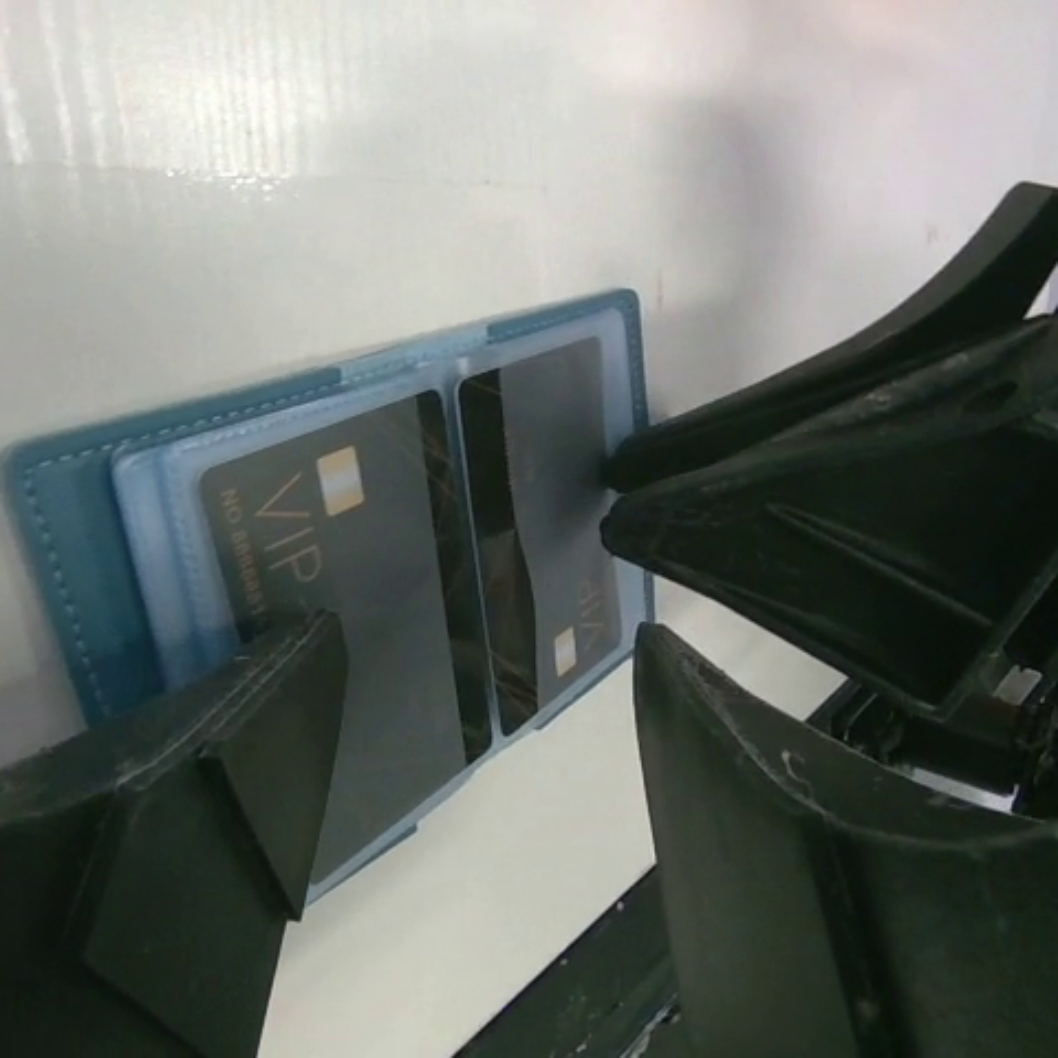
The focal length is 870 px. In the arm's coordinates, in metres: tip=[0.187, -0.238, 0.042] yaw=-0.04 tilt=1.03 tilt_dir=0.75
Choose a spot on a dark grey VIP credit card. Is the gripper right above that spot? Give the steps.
Dark grey VIP credit card: pixel (333, 519)
Spot straight below the gripper: (375, 597)
Error right in the picture ~ -0.010 m
Error up in the picture ~ 0.018 m
Picture right, in the arm's axes = (cos(yaw), sin(yaw)) = (cos(-0.04), sin(-0.04)) = (0.999, -0.040)
Picture up, in the arm's axes = (-sin(yaw), cos(yaw)) = (0.040, 0.999)
Move = error right * picture right + error up * picture up = -0.010 * (0.999, -0.040) + 0.018 * (0.040, 0.999) = (-0.009, 0.018) m
New position = tip + move = (0.187, -0.238) + (-0.009, 0.018) = (0.178, -0.220) m
Length of the move = sqrt((-0.009)**2 + 0.018**2) = 0.02012 m
Lined up (within 0.02 m)? 0.02012 >= 0.02, so no
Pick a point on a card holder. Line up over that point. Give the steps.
Card holder: pixel (186, 523)
Spot straight below the gripper: (375, 597)
Error right in the picture ~ -0.038 m
Error up in the picture ~ 0.022 m
Picture right, in the arm's axes = (cos(yaw), sin(yaw)) = (cos(-0.04), sin(-0.04)) = (0.999, -0.040)
Picture up, in the arm's axes = (-sin(yaw), cos(yaw)) = (0.040, 0.999)
Move = error right * picture right + error up * picture up = -0.038 * (0.999, -0.040) + 0.022 * (0.040, 0.999) = (-0.037, 0.023) m
New position = tip + move = (0.187, -0.238) + (-0.037, 0.023) = (0.150, -0.215) m
Length of the move = sqrt((-0.037)**2 + 0.023**2) = 0.044 m
Lined up before moving (within 0.02 m)? 0.044 >= 0.02, so no
